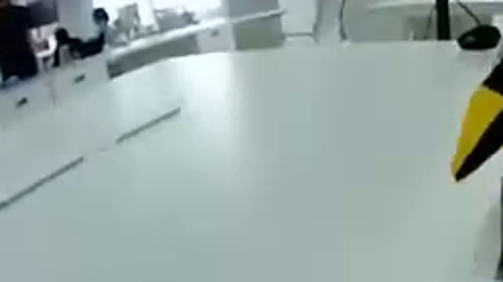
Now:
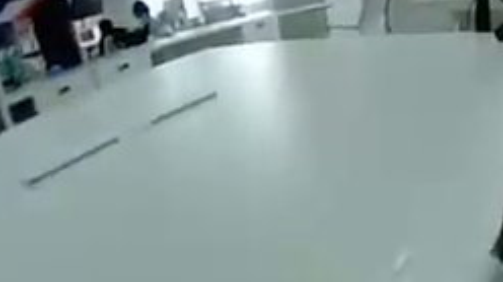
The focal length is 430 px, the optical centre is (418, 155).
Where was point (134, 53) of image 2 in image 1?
[90, 64]
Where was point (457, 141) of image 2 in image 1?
[436, 154]
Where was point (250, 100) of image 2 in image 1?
[217, 113]
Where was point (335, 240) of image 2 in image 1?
[330, 261]
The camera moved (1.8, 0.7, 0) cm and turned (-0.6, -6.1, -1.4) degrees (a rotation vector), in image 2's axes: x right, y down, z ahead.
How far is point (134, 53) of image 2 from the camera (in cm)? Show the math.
In image 1: (90, 64)
Lens distortion: too large to triangulate
Depth by eye ≈ 221.7 cm
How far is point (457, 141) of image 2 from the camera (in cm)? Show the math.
In image 1: (436, 154)
Lens distortion: small
Corrected for the turn = (436, 154) rotated by (0.6, 6.1, 1.4) degrees = (482, 150)
Parallax in x = 482 - 457 = 25 px
Pixels from centre = 482 - 418 = 64 px
Depth = (focal length · move right - pixels from centre · move ahead) / parallax = (430 · 1.8 - 64 · 0) / 25 = (774 - 0) / 25 = 774 / 25 = 31.0 cm
